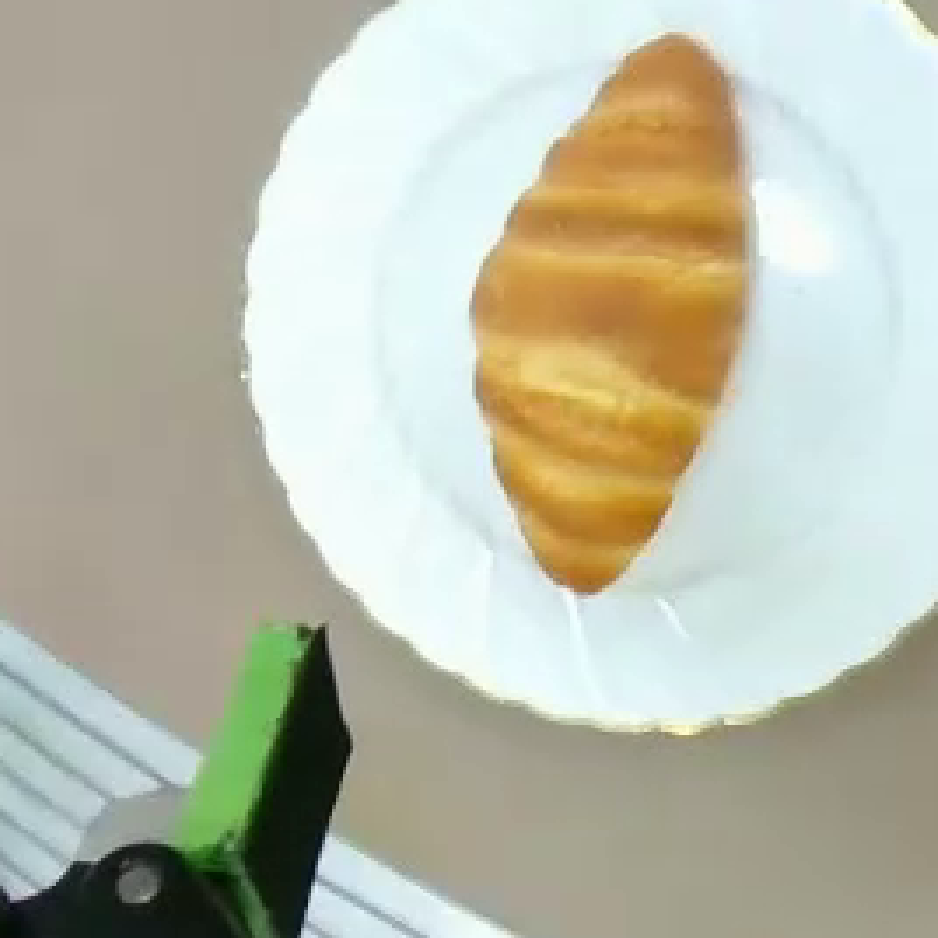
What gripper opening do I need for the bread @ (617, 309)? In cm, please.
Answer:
6.7 cm
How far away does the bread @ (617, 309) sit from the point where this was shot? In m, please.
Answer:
0.306 m
